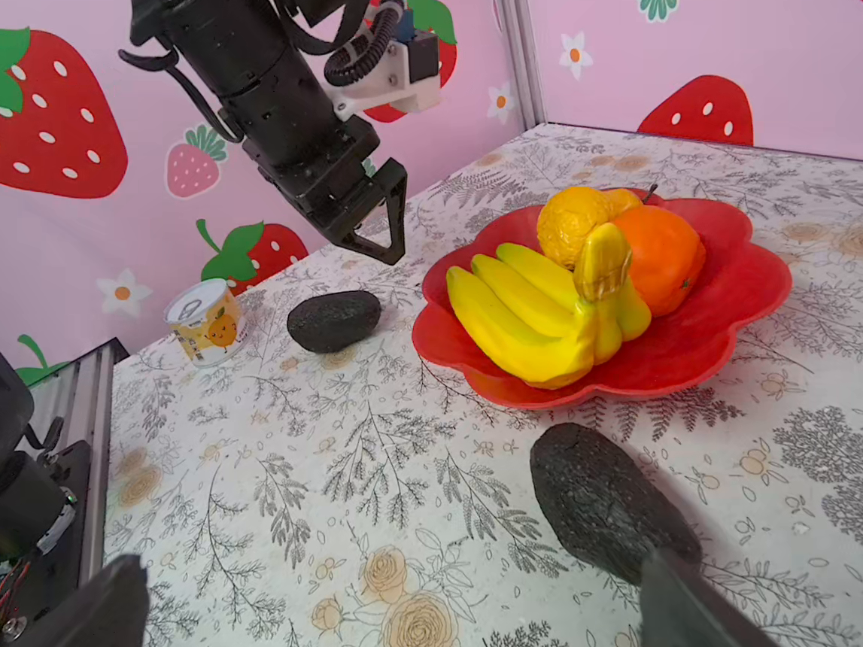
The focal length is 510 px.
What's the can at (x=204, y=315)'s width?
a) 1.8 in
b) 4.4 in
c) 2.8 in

c)

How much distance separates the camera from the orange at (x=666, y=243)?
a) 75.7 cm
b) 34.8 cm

b)

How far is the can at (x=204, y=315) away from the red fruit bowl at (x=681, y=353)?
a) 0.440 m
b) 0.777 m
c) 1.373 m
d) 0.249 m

a)

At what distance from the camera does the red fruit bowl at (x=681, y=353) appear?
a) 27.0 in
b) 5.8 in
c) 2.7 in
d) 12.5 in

d)

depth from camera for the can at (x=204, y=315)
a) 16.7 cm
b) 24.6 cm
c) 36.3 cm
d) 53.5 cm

d)

